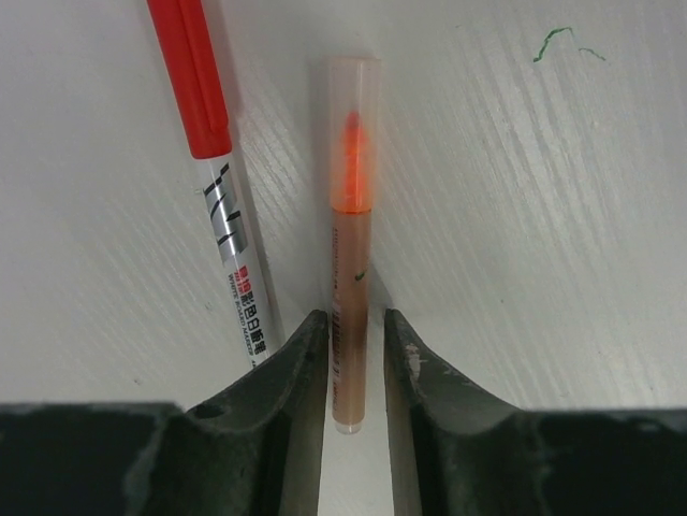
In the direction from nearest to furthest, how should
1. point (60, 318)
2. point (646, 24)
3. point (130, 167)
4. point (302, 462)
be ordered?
1. point (302, 462)
2. point (646, 24)
3. point (130, 167)
4. point (60, 318)

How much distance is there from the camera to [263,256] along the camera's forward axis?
14.3 centimetres

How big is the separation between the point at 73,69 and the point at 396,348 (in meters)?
0.110

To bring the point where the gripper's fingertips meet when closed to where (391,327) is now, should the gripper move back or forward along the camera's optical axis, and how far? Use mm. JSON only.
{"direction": "back", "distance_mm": 24}

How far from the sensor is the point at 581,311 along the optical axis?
144 mm

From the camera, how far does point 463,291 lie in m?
0.144

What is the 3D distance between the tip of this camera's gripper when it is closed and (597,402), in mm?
92

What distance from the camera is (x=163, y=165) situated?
0.133 m

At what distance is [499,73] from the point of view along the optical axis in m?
0.117

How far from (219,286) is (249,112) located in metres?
0.055

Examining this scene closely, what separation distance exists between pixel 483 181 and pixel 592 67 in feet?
0.127

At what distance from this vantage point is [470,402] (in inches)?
2.96

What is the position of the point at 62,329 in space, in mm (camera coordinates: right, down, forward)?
(-94, 24, 159)

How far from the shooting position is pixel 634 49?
11.3cm

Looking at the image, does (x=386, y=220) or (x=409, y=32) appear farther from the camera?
(x=386, y=220)

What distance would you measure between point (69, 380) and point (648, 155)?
20.0 cm

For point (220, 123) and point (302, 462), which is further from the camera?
point (220, 123)

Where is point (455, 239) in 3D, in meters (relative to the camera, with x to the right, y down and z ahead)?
(0.033, -0.006, 0.137)

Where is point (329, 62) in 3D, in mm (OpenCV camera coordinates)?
(-4, -50, 119)

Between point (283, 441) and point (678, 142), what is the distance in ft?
0.417

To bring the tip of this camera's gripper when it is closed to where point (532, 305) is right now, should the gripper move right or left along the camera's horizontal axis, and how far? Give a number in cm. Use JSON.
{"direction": "right", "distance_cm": 5.6}

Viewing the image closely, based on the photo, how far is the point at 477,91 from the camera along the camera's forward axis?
0.392ft

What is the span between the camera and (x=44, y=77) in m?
0.125

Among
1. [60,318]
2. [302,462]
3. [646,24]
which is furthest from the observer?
[60,318]

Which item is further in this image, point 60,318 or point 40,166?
point 60,318

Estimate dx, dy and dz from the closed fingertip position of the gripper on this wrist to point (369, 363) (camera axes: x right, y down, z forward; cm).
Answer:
(0.5, 1.7, 0.9)

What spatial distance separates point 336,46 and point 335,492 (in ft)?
0.535
